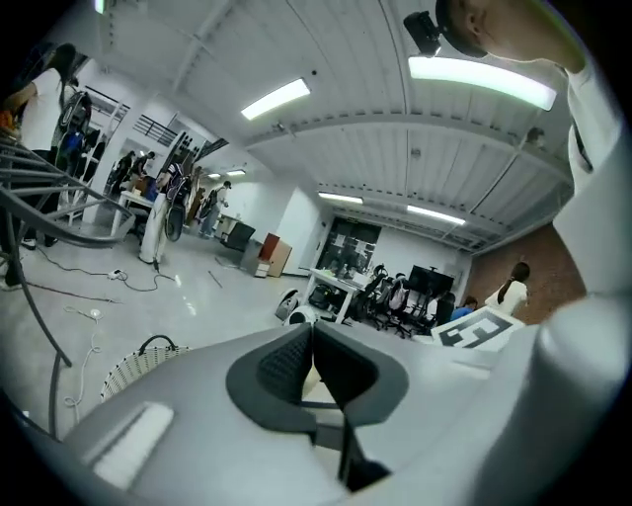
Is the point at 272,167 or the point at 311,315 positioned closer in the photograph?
the point at 311,315

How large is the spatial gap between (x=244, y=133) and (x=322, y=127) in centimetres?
212.3

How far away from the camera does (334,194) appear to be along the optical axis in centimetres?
349.0

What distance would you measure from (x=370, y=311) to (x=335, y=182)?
3304mm

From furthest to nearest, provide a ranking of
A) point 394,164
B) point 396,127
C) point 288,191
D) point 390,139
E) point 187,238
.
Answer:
point 288,191 → point 187,238 → point 394,164 → point 390,139 → point 396,127

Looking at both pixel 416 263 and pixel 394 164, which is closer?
pixel 394 164

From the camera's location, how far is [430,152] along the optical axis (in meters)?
1.581

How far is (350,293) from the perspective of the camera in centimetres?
150.3

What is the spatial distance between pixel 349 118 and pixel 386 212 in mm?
2840

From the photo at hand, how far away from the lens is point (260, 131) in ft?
8.421

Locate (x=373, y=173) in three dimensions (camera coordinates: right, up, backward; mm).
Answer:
(1297, 1554, -2721)

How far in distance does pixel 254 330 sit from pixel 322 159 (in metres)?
3.320

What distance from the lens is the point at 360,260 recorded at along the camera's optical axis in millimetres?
2890

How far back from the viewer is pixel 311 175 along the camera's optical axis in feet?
12.621

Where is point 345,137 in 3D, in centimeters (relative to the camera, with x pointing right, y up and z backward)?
(57.3, 184.0, -208.9)

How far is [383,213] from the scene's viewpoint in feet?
12.859

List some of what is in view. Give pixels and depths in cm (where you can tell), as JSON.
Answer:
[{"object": "drying rack", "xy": [39, 219]}, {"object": "white laundry basket", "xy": [133, 366]}, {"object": "glossy floor", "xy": [187, 295], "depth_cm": 130.6}]

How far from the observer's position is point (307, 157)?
3.058 metres
